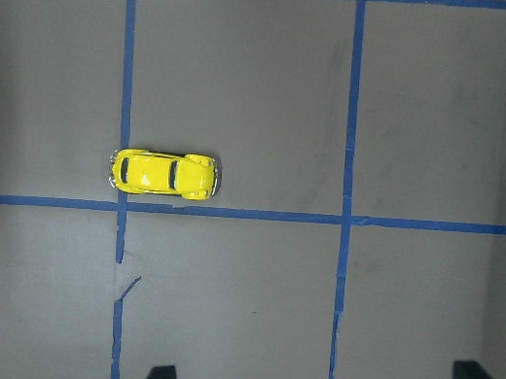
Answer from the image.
Prompt: How wide does the yellow beetle car measure? [centimetres]
Response: 4.1

Prompt: Quick question, how long is the yellow beetle car? [centimetres]
Response: 11.2

